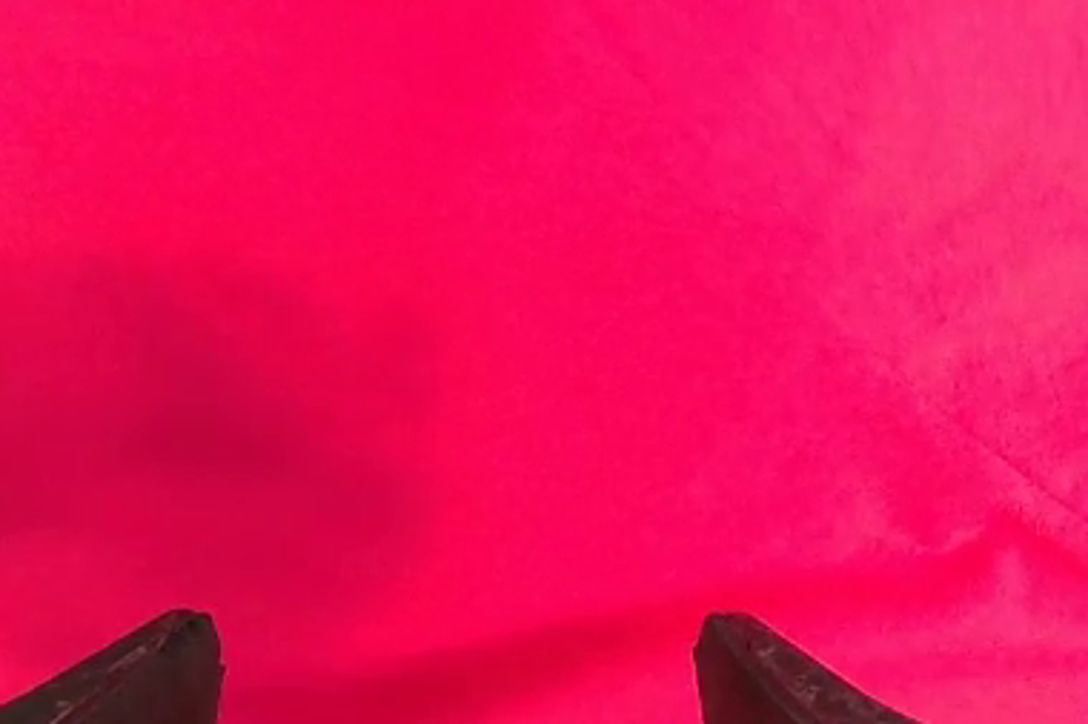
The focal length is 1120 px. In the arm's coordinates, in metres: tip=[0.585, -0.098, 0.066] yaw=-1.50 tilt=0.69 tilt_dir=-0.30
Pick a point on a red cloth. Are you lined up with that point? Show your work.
Red cloth: pixel (456, 247)
Going straight down, the gripper lands at: (398, 547)
Error right in the image ≈ 0.010 m
Error up in the image ≈ 0.048 m
Image right, in the arm's axes = (cos(yaw), sin(yaw)) = (cos(-1.50), sin(-1.50)) = (0.071, -0.997)
Image up, in the arm's axes = (-sin(yaw), cos(yaw)) = (0.997, 0.071)
Move = error right · image right + error up · image up = 0.010 · (0.071, -0.997) + 0.048 · (0.997, 0.071) = (0.049, -0.007) m
Goal = tip + move = (0.585, -0.098) + (0.049, -0.007) = (0.634, -0.105) m
Length of the move = √(0.049² + (-0.007)²) = 0.049 m
Lined up (within 0.02 m)? 0.049 ≥ 0.02, so no
